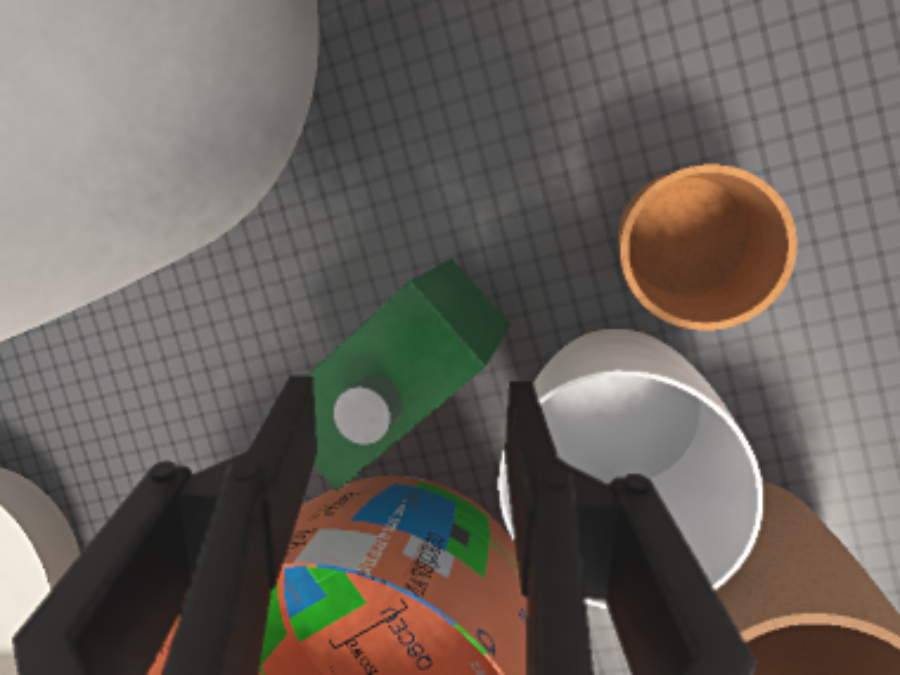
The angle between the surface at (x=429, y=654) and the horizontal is 0°.
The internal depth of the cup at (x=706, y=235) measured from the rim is 4.8 centimeters.
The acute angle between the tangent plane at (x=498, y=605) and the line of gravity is 2°.
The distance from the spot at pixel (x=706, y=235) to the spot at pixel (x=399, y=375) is 11.9 centimeters.
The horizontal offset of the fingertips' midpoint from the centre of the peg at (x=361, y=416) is 2.3 centimeters.
